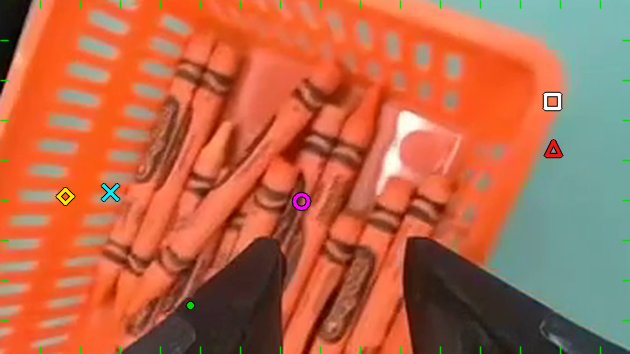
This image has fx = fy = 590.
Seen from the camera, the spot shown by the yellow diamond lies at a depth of 6.1 inches.
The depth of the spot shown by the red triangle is 6.1 inches.
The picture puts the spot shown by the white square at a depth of 4.0 inches.
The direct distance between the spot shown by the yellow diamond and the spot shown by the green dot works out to 3.6 inches.
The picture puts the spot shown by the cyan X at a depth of 6.6 inches.
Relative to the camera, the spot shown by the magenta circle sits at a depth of 6.2 inches.
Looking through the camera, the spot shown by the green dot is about 3.0 inches away.
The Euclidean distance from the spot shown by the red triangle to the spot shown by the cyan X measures 4.8 inches.
